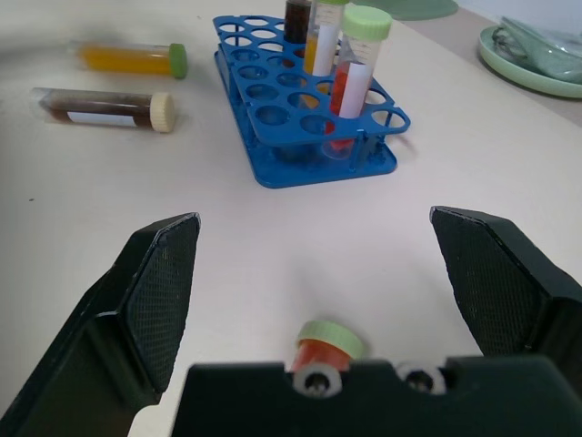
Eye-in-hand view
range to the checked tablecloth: can't see any checked tablecloth
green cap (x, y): (178, 61)
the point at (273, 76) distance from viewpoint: 30.9 cm
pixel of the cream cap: (163, 113)
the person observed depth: can't see any person
